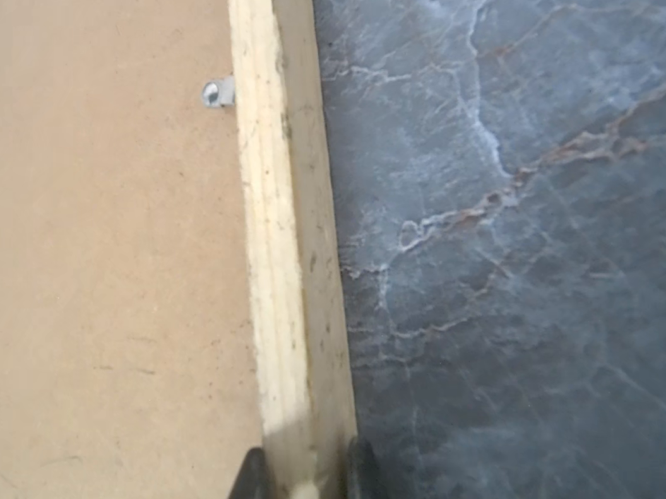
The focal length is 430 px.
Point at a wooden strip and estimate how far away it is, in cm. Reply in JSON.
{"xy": [305, 391], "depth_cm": 8.9}
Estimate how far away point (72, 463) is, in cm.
14.5
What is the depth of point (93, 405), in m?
0.142
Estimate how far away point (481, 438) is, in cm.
8.9
